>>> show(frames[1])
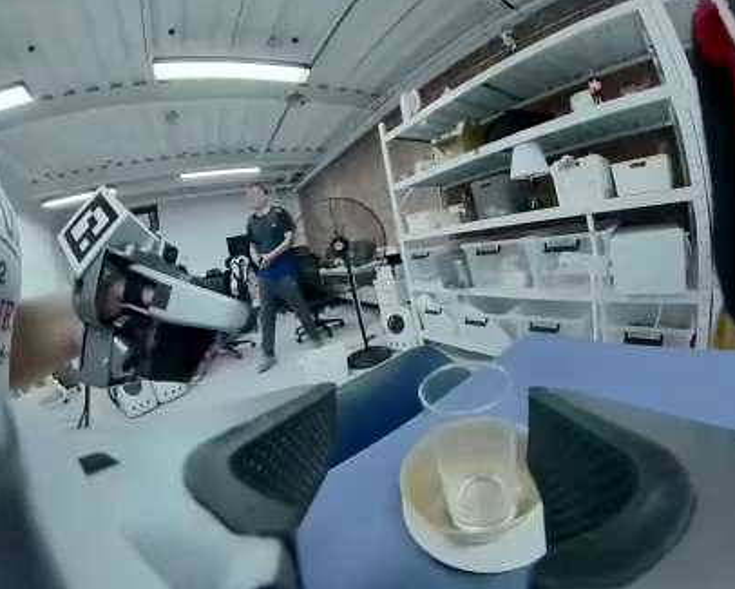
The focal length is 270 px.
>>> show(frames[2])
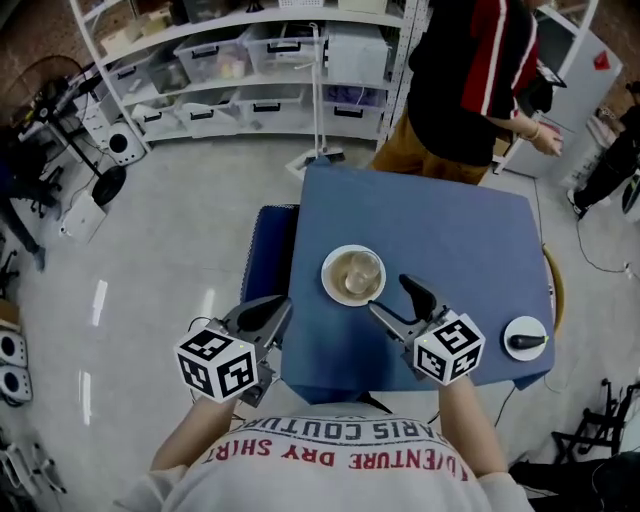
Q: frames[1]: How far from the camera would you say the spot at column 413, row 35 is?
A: roughly 175 cm
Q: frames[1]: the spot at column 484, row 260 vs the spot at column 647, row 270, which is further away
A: the spot at column 484, row 260
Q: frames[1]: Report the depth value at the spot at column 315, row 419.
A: roughly 9 cm
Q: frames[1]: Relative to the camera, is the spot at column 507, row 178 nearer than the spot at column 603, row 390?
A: no
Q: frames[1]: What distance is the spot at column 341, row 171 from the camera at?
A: roughly 394 cm
